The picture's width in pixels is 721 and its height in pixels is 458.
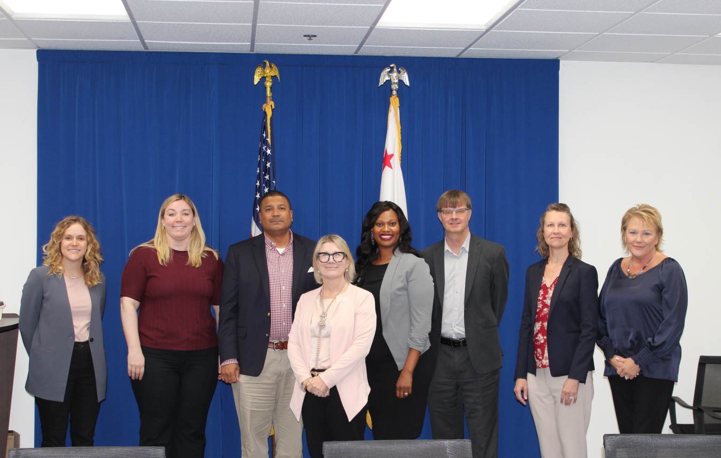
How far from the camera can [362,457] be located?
1.82m

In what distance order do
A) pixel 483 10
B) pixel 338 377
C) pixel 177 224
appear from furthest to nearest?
pixel 483 10, pixel 177 224, pixel 338 377

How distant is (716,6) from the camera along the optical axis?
3.20 metres

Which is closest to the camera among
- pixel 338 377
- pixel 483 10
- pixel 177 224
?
pixel 338 377

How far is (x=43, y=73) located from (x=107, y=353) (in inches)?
82.9

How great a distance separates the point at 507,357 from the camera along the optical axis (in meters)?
4.18

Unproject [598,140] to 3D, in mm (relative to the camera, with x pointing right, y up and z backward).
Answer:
(1983, 735, -4438)

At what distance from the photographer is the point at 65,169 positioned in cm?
392

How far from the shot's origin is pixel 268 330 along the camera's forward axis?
3074 millimetres

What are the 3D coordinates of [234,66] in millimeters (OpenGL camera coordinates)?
(-962, 1244, -4082)

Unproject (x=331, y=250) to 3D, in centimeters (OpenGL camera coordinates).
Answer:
(-15, -11, -281)

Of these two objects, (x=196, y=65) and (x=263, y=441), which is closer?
(x=263, y=441)

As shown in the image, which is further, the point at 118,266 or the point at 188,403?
the point at 118,266

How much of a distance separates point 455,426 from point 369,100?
8.10ft

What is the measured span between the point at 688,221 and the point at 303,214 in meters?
3.23

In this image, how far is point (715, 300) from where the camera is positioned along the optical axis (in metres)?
4.48

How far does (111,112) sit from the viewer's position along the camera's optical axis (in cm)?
398

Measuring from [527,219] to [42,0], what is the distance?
3.75 meters

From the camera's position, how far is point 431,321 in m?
3.12

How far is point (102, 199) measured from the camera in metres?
3.95

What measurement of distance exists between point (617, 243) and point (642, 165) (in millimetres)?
687

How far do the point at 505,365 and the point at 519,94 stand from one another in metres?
2.16
